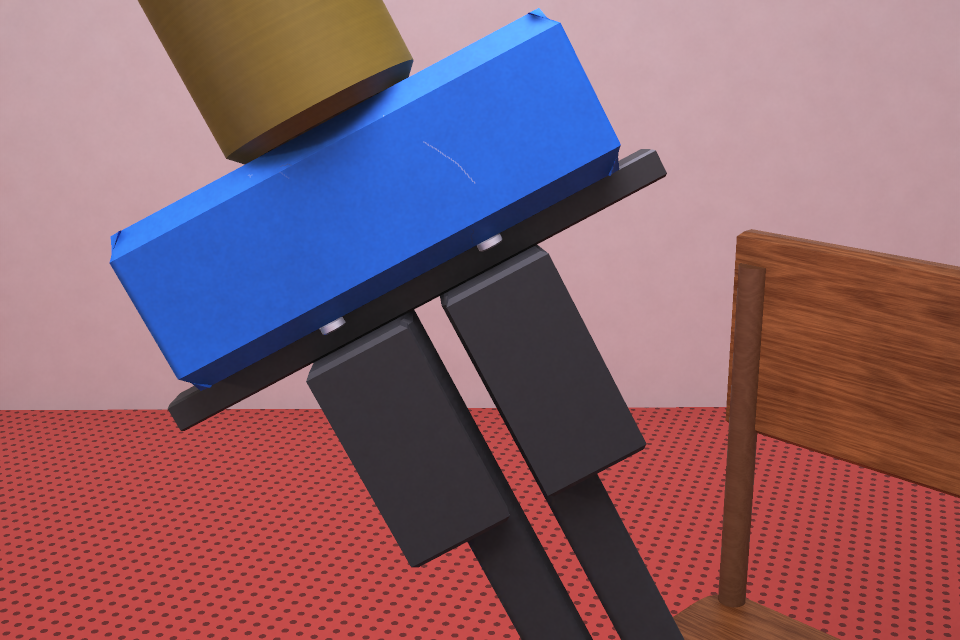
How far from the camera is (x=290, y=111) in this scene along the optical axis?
202 millimetres

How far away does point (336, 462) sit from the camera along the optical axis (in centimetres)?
260.5

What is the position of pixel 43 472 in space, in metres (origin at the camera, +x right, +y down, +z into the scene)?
(-0.989, 0.345, 2.569)

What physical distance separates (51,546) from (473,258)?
2238mm

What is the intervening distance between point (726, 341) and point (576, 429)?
2.703m

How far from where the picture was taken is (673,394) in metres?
2.896

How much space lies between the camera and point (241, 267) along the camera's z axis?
211 mm

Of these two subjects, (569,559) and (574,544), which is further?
(569,559)

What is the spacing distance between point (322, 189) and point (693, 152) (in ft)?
8.479

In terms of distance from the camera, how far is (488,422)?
282.2 centimetres

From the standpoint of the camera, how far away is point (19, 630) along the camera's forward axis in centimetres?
196.0

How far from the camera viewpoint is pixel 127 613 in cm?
200.8

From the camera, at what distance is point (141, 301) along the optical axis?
0.691 feet

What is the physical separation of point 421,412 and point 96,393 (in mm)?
2874

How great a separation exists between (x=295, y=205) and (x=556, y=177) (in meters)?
0.049

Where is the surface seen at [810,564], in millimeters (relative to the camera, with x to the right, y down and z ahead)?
(626, 463, 2148)

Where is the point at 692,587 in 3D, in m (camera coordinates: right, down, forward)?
(0.389, 0.489, 2.074)

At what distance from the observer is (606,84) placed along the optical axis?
2.663 m

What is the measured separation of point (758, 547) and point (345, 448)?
6.951 feet

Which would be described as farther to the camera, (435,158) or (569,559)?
(569,559)

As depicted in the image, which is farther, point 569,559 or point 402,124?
point 569,559
